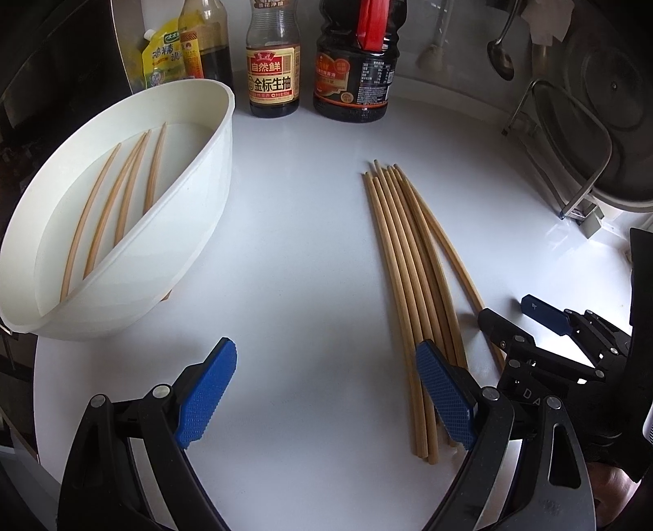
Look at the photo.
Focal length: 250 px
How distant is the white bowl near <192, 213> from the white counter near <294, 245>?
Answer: 3.2 in.
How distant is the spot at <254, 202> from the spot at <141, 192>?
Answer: 4.3 in.
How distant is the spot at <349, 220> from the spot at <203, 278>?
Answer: 4.8 in.
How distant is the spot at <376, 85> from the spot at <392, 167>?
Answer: 4.4 in.
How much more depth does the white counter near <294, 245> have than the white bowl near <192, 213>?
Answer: 2.3 in.
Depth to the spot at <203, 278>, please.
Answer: 6.6 in.
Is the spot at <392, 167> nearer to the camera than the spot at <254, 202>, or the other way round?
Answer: The spot at <254, 202>.
